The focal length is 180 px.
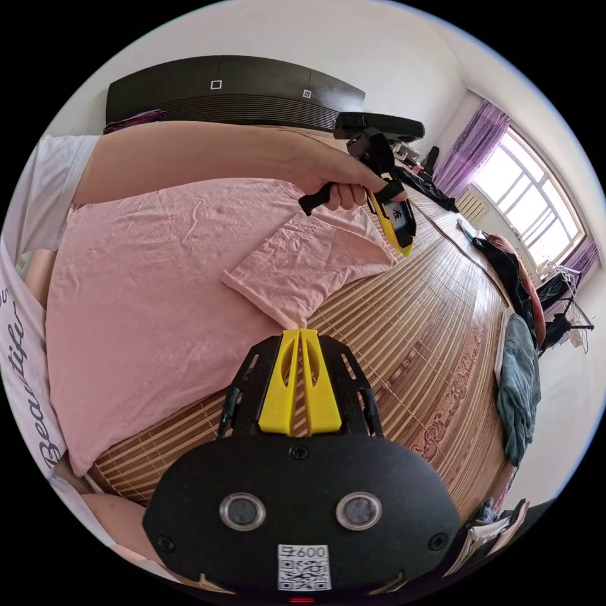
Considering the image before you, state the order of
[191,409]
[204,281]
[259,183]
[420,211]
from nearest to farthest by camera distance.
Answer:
1. [191,409]
2. [204,281]
3. [259,183]
4. [420,211]

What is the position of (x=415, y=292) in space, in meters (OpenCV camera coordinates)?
(0.210, -0.036, 0.295)

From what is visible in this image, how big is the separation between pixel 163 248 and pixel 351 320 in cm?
30.9

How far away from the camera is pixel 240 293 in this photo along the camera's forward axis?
0.723 feet

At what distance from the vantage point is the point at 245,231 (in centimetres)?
26.7

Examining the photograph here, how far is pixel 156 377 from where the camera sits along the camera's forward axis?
0.506 feet

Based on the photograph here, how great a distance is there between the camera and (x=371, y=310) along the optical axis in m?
0.25

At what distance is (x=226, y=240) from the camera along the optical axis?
25.2 centimetres

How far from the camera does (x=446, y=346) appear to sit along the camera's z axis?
248 millimetres

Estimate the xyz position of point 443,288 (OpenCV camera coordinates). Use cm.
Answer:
(31.4, -5.2, 32.7)

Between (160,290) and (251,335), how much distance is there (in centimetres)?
14.8

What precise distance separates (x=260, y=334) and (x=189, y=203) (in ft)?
0.97

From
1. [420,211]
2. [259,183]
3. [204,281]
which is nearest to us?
[204,281]

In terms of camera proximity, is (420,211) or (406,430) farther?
(420,211)

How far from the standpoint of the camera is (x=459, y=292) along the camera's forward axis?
340 millimetres

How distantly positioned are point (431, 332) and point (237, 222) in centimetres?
38.2

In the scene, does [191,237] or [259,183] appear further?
[259,183]

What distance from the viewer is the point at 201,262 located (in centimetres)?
22.9

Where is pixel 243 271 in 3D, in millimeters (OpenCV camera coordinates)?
(-82, -55, 231)

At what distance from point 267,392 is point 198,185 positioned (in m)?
0.43

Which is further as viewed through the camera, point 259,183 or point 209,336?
point 259,183

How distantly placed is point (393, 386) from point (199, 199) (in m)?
0.46

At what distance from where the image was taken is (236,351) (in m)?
0.19
